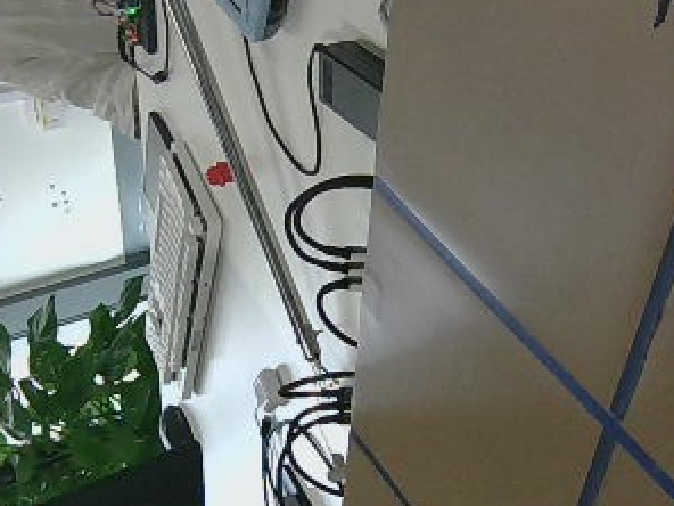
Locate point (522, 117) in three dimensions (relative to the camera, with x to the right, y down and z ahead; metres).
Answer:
(0.092, -0.067, 0.538)

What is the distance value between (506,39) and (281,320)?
629mm

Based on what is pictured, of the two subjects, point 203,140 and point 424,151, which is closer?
point 424,151

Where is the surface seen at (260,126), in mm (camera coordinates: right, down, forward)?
(-73, -120, 1024)

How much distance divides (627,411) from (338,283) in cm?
36.0

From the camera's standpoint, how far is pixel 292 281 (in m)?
1.03

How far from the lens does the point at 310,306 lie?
3.341ft

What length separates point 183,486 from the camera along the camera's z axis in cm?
105.2

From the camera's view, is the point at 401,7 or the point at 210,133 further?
the point at 210,133

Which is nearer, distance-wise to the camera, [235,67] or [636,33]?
[636,33]

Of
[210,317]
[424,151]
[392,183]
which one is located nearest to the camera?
[424,151]

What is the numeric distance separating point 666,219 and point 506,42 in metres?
0.13

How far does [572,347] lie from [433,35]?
18.5 centimetres

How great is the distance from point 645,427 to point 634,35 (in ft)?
0.61

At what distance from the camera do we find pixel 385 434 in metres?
0.78

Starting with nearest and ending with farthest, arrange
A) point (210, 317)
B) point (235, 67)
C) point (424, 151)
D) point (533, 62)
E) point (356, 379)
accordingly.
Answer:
point (533, 62)
point (424, 151)
point (356, 379)
point (235, 67)
point (210, 317)

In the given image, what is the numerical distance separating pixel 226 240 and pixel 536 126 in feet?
2.35

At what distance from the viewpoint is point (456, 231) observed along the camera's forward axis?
2.036ft

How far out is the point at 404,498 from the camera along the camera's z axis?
0.79 metres

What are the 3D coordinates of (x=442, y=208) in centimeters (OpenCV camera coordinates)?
(6.2, -2.6, 62.6)

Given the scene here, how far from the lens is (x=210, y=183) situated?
3.939 ft

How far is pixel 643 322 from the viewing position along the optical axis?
496 mm

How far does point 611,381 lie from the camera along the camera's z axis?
0.53m
